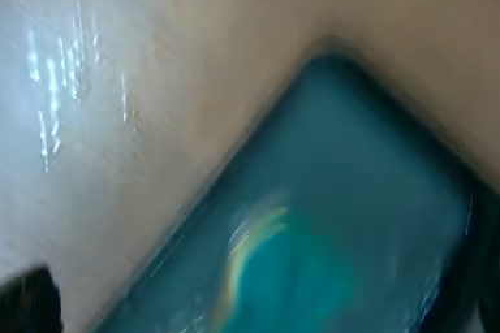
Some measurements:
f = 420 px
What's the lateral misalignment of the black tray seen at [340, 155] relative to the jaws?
right by 1.9 in

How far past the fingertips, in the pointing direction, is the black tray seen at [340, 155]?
7.5 in

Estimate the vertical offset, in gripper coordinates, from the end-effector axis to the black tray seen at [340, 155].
down by 2.7 in

